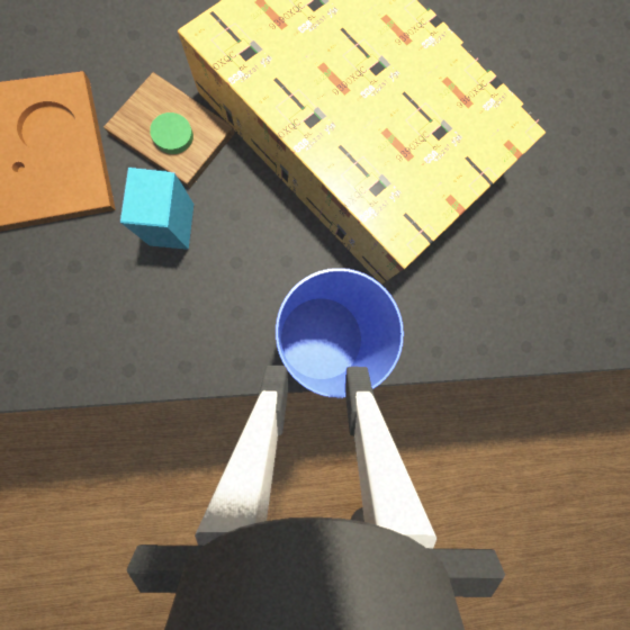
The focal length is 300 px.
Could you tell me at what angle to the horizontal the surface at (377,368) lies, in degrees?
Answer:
Roughly 90°
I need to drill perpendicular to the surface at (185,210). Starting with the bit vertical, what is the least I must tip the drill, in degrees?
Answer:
Roughly 90°
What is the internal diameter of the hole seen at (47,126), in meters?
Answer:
Roughly 0.048 metres
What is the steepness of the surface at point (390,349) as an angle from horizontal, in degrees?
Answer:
Roughly 90°
